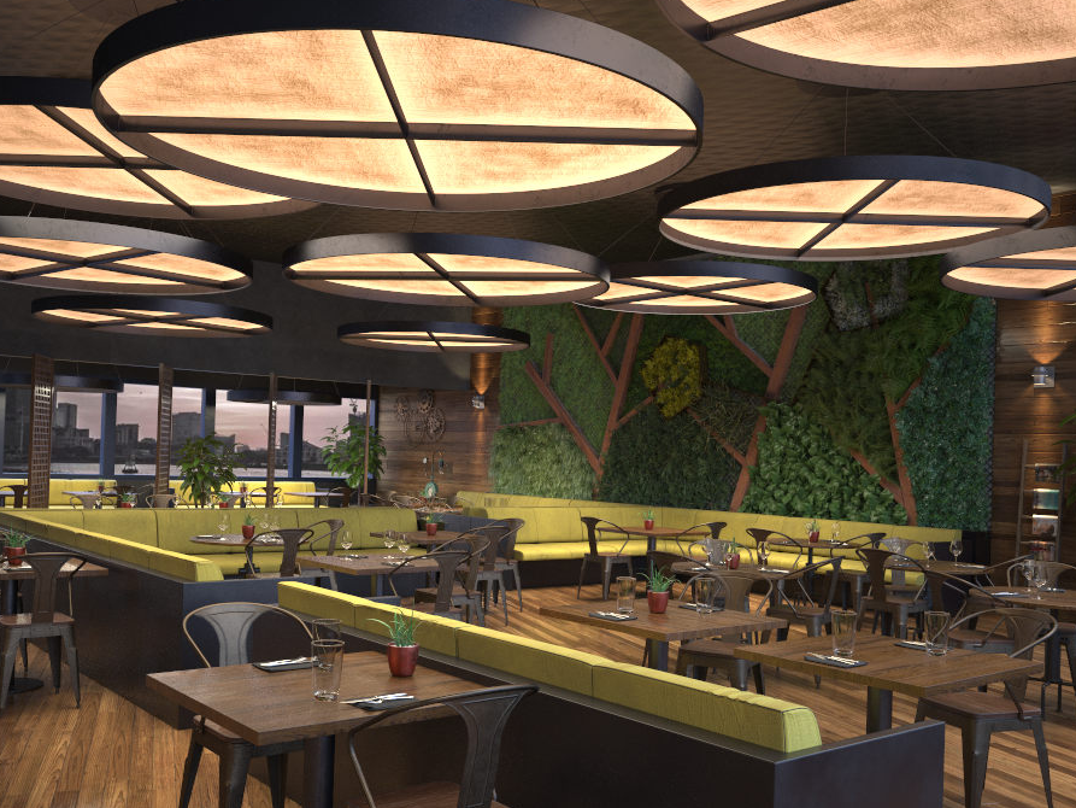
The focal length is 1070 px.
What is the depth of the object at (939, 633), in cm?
452.4
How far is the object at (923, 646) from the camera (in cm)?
469.5
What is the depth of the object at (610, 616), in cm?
532.3
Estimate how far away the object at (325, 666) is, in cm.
336.9
